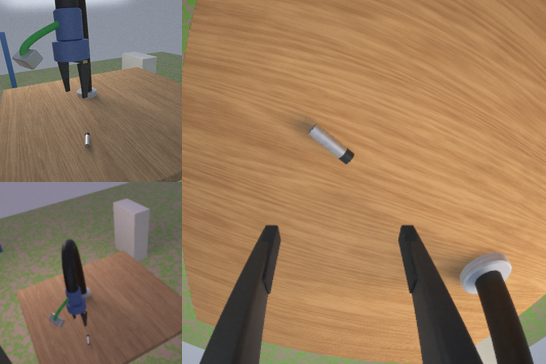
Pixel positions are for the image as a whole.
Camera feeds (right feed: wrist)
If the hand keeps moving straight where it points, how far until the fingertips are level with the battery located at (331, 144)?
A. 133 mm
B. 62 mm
A.
